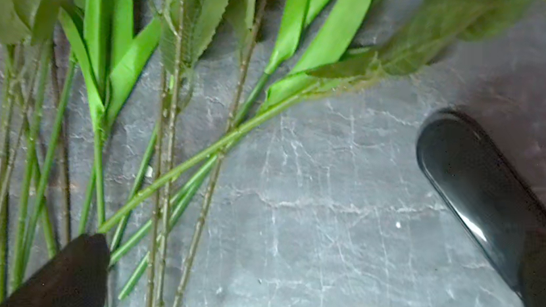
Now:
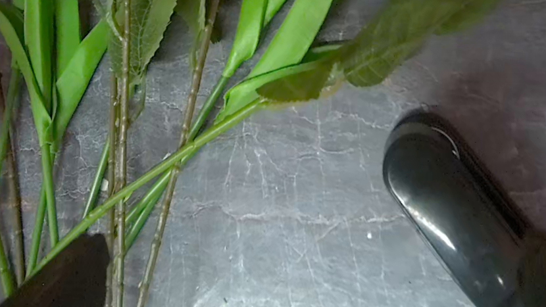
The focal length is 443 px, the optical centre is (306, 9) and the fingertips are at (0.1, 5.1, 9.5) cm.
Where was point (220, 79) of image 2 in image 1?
[261, 77]
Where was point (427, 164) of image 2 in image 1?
[455, 155]
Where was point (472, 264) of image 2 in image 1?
[497, 251]
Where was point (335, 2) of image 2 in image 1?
[371, 8]
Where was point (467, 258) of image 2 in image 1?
[492, 245]
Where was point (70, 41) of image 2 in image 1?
[123, 38]
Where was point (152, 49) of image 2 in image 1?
[204, 43]
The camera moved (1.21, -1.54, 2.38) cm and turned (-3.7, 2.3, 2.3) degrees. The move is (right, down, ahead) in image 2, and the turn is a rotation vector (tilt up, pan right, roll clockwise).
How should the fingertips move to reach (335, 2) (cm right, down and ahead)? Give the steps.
In image 1: (371, 8)
Lens distortion: small
Without the rotation = (371, 8) rotated by (3.7, -2.3, -2.3) degrees = (352, -23)
Disparity in y = -23 − 2 = -25 px
Pixels from centre = -23 − 9 = -32 px
Depth = (focal length × move down − pixels from centre × move ahead) ÷ disparity = (443 × (-1.54) − (-32) × 2.38) ÷ (-25) = (-682.22 − (-76.16)) ÷ (-25) = -606.06 ÷ (-25) = 24.2 cm
Right of the camera = (x − centre x) × depth ÷ focal length = (335 − 306) × 24.2 ÷ 443 = 1.6 cm
Down from the camera = (y − centre y) × depth ÷ focal length = (2 − 9) × 24.2 ÷ 443 = -0.4 cm
From the fingertips = (right, down, depth) − fingertips = (1.6, -0.4, 24.2) − (0.1, 5.1, 9.5) = (1.5, -5.5, 14.7) cm
Is that point where the fingertips would close? no
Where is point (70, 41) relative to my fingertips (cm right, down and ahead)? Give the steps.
In image 1: (123, 38)
Lens distortion: small
Without the rotation = (123, 38) rotated by (3.7, -2.3, -2.3) degrees = (103, 17)
Disparity in x = 103 − 70 = 33 px
Pixels from centre = 103 − 306 = -203 px
Depth = (focal length × move right − pixels from centre × move ahead) ÷ disparity = (443 × 1.21 − (-203) × 2.38) ÷ 33 = (536.03 − (-483.14)) ÷ 33 = 1019.17 ÷ 33 = 30.9 cm
Right of the camera = (x − centre x) × depth ÷ focal length = (70 − 306) × 30.9 ÷ 443 = -16.5 cm
Down from the camera = (y − centre y) × depth ÷ focal length = (41 − 9) × 30.9 ÷ 443 = 2.2 cm
From the fingertips = (right, down, depth) − fingertips = (-16.5, 2.2, 30.9) − (0.1, 5.1, 9.5) = (-16.6, -2.9, 21.4) cm
Is that point where the fingertips would close? no
